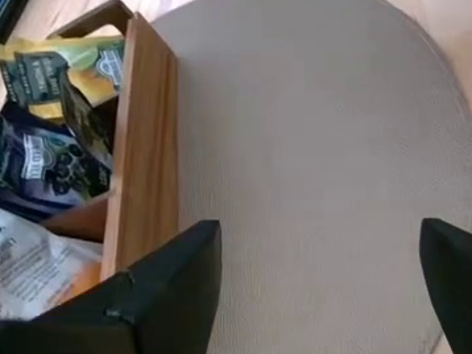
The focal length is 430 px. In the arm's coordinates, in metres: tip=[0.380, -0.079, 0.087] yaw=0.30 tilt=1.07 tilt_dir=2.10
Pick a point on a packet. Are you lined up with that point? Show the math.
Packet: pixel (32, 175)
Spot straight below the gripper: (393, 337)
Offset right in the picture ~ -0.170 m
Offset up in the picture ~ 0.086 m
Picture right, in the arm's axes = (cos(yaw), sin(yaw)) = (cos(0.30), sin(0.30)) = (0.955, 0.296)
Picture up, in the arm's axes = (-sin(yaw), cos(yaw)) = (-0.296, 0.955)
Move = offset right * picture right + offset up * picture up = -0.170 * (0.955, 0.296) + 0.086 * (-0.296, 0.955) = (-0.188, 0.032) m
Goal = tip + move = (0.380, -0.079) + (-0.188, 0.032) = (0.192, -0.047) m
Distance to move = sqrt((-0.188)**2 + 0.032**2) = 0.191 m
Lined up (within 0.02 m)? 0.191 >= 0.02, so no
